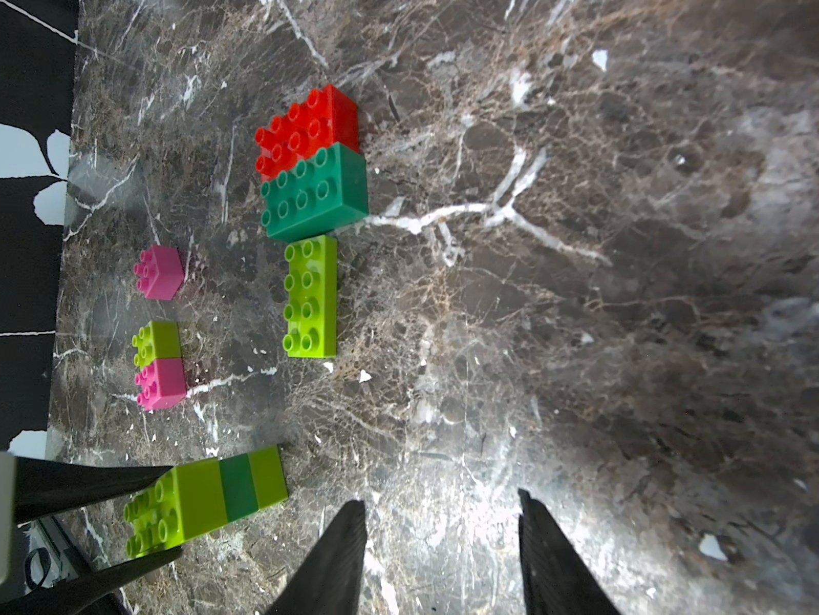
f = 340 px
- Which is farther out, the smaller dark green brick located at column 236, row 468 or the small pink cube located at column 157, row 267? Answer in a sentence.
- The small pink cube is deeper.
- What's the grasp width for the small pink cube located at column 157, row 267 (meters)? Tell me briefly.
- Maybe 0.042m.
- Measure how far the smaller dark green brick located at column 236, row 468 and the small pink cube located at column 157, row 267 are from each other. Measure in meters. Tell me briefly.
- Roughly 0.197m.
